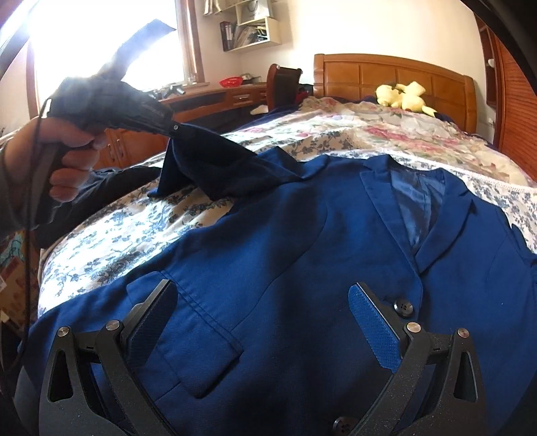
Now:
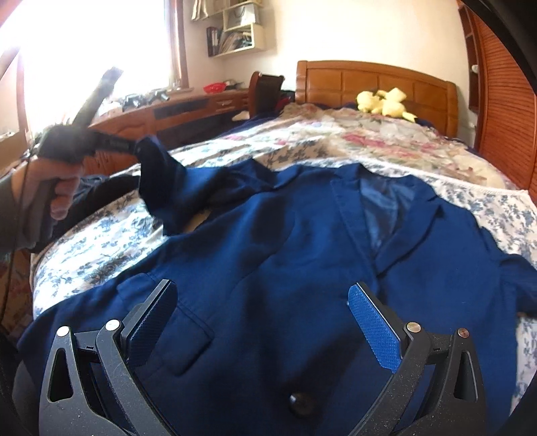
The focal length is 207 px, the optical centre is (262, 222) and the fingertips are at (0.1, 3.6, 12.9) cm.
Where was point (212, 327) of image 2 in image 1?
[239, 338]
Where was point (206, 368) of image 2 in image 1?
[234, 390]
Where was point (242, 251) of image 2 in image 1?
[272, 246]
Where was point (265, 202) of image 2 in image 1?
[293, 192]
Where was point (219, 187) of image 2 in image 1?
[242, 178]
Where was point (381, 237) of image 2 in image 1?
[419, 232]
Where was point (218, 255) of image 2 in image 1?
[244, 251]
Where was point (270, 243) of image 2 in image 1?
[303, 238]
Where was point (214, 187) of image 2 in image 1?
[237, 177]
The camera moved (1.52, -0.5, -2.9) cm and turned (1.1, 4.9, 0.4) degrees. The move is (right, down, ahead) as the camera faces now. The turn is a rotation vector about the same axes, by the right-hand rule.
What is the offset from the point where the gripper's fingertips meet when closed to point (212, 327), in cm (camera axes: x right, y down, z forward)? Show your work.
Same point in image 1: (239, 338)
Lens distortion: large, but it has little effect on this depth
Without the rotation = (239, 338) rotated by (-1.1, -4.9, -0.4) degrees = (221, 345)
Disparity in y = 345 - 327 = 18 px
Pixels from centre = 345 - 222 = 123 px
Depth = (focal length * move down - pixels from centre * move ahead) / disparity = (207 * (-0.5) - 123 * (-2.9)) / 18 = (-103.5 - (-356.7)) / 18 = 253.2 / 18 = 14.1 cm
Right of the camera ~ -3.9 cm
Down from the camera ~ 8.1 cm
From the fingertips = (right, down, depth) - fingertips = (-3.9, 8.1, 14.1) - (0.1, 3.6, 12.9) = (-4.0, 4.5, 1.2) cm
Would closing now pinch that exact spot? no
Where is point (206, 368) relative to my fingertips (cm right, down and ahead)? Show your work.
Same point in image 1: (234, 390)
Lens distortion: too large to triangulate
Depth by eye ~ 11.4 cm
Right of the camera ~ -3.9 cm
Down from the camera ~ 10.2 cm
From the fingertips = (right, down, depth) - fingertips = (-3.9, 10.2, 11.4) - (0.1, 3.6, 12.9) = (-4.0, 6.6, -1.5) cm
Would closing now pinch that exact spot? no
